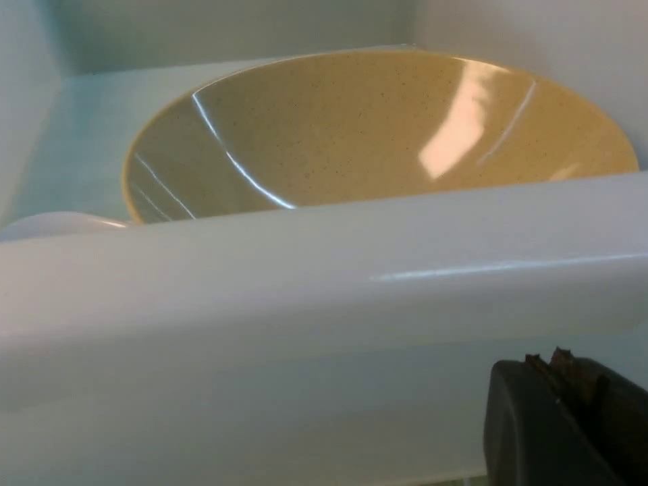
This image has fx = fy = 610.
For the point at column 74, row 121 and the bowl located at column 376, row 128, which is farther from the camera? point at column 74, row 121
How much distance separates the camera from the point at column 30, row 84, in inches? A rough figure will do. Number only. 19
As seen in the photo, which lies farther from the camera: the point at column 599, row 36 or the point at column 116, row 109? point at column 116, row 109
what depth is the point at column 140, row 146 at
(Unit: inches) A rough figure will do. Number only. 12
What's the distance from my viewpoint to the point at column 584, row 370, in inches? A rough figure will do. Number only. 4
